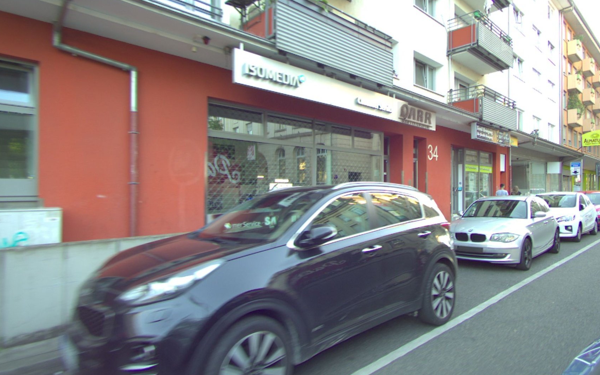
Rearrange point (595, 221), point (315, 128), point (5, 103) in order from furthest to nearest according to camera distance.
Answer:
point (595, 221)
point (315, 128)
point (5, 103)

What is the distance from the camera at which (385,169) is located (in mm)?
12764

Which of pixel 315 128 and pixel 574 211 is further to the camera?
pixel 574 211

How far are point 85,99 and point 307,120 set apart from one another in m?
5.87

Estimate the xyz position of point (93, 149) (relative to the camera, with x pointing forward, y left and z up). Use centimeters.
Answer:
(592, 346, 61)

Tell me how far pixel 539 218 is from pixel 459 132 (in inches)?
327

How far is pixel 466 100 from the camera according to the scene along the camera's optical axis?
13722mm

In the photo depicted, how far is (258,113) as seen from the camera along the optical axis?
9.11 meters

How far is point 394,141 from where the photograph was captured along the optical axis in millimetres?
12521

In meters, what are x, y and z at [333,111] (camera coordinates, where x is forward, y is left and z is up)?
(9.75, -0.94, 2.04)

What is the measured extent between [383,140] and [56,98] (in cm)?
985

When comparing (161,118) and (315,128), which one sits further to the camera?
(315,128)

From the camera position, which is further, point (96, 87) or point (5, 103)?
point (96, 87)

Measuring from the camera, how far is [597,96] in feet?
110

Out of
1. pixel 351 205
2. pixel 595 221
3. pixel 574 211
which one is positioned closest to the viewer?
pixel 351 205

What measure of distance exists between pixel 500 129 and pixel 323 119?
9.52 meters

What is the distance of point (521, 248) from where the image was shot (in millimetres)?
6582

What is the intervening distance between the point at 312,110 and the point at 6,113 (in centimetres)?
621

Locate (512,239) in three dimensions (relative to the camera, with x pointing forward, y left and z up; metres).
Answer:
(6.65, -4.05, -0.95)

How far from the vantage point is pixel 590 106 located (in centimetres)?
3418

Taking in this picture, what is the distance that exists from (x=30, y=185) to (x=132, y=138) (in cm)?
163

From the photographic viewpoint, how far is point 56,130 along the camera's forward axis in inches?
220

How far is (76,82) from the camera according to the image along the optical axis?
18.9 ft
